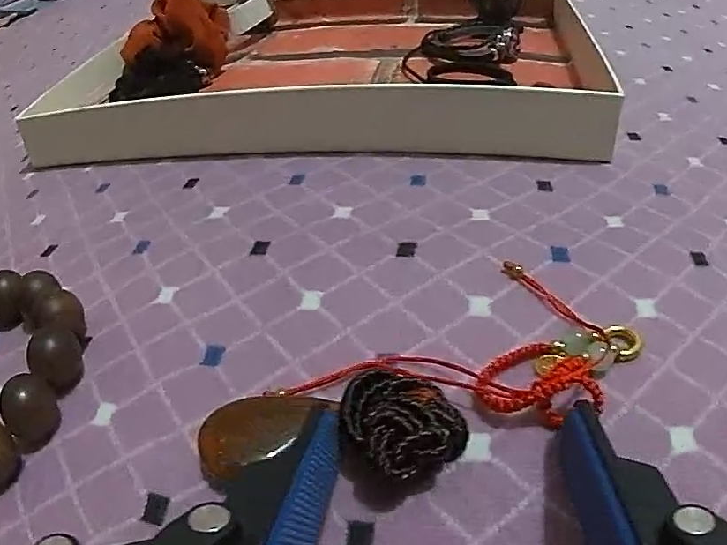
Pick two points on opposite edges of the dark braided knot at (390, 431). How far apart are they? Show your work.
Real size ≈ 2.4 cm
Edge pixels: (362, 458), (437, 387)
Size in the image = √((437 - 362)² + (458 - 387)²) = 103 px
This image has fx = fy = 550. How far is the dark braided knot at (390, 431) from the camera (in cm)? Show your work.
Distance from the camera = focal length × real size / size in the image = 550 × 2.4 / 103 = 12.8 cm
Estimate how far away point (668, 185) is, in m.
0.224
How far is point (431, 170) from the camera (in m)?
0.233
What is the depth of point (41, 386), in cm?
12.2
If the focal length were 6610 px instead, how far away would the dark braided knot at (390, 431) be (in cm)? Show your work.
Distance from the camera = focal length × real size / size in the image = 6610 × 2.4 / 103 = 154.0 cm
